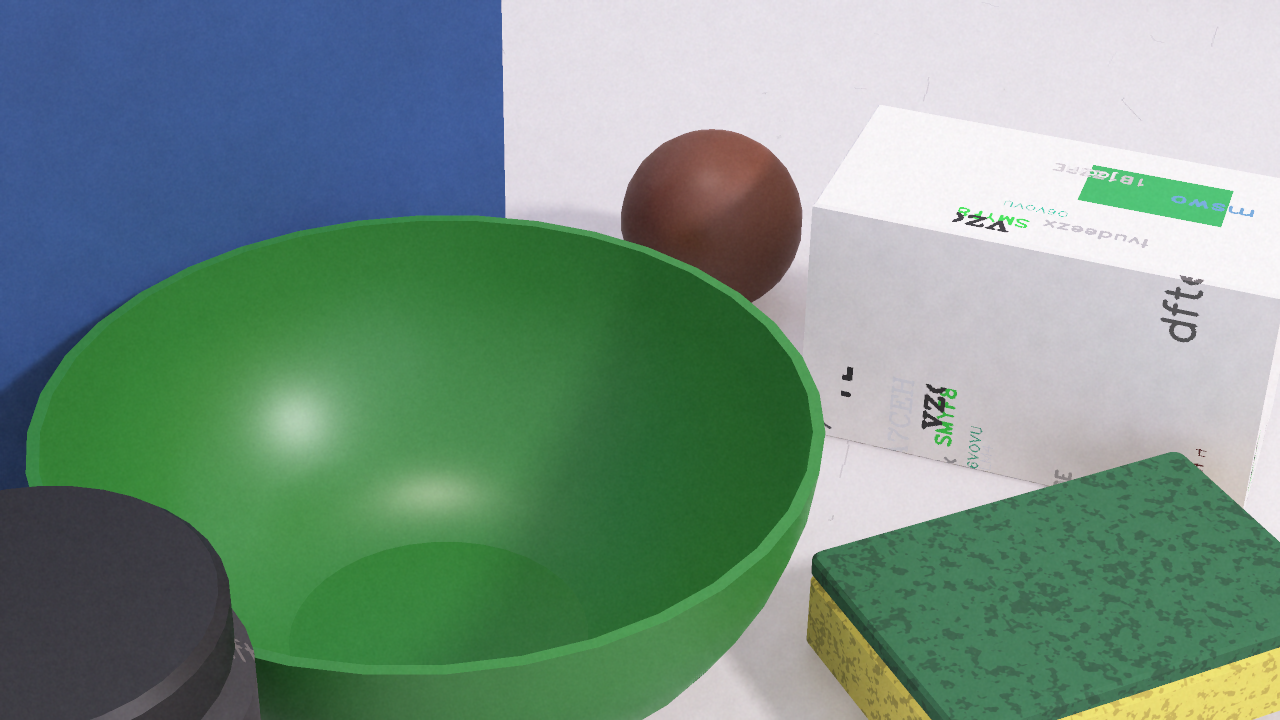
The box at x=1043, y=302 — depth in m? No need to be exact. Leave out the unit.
0.63
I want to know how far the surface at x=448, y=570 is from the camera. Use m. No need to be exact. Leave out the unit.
0.62
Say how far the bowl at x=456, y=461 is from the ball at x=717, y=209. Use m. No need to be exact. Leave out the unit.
0.12
